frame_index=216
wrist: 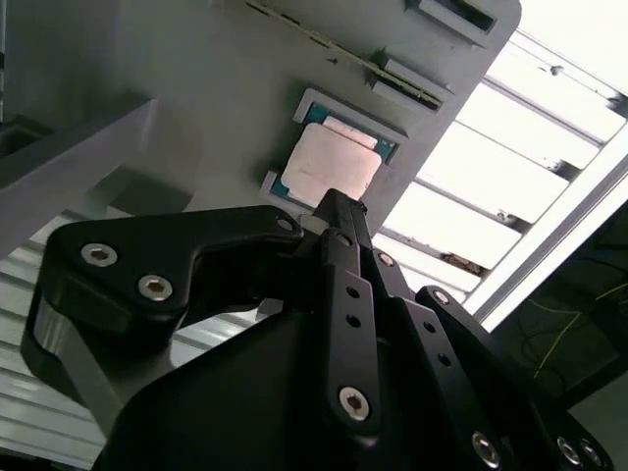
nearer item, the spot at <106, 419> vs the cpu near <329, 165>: The spot at <106, 419>
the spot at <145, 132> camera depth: 0.21 m
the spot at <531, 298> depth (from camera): 1.29 m
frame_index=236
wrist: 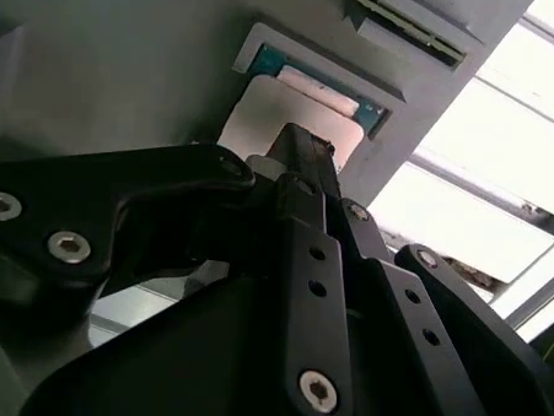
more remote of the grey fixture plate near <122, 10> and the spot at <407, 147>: The spot at <407, 147>
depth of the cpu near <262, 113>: 0.16 m
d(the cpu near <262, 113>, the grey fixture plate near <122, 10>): 0.06 m
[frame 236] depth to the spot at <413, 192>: 0.20 m
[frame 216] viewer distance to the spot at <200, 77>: 0.19 m
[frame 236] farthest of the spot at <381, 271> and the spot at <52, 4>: The spot at <52, 4>
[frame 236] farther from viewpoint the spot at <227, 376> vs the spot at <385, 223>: The spot at <385, 223>
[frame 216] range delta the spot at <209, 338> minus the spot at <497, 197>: 0.08 m
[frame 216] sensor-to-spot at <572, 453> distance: 0.08 m
